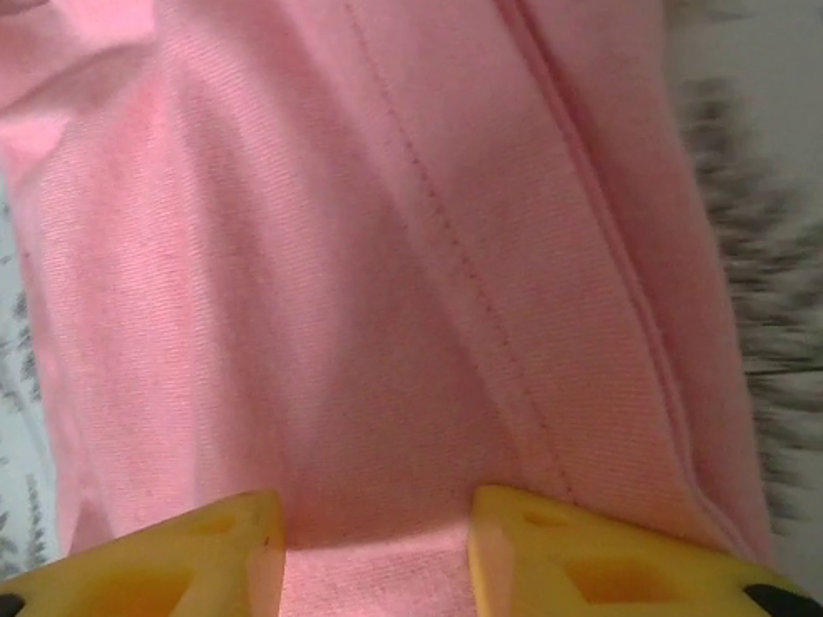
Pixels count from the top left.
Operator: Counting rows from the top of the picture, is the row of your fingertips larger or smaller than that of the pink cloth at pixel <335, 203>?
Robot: larger
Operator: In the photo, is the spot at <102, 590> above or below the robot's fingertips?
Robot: below
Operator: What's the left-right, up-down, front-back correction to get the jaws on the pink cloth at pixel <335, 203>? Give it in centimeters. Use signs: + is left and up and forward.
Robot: [1, 4, 2]
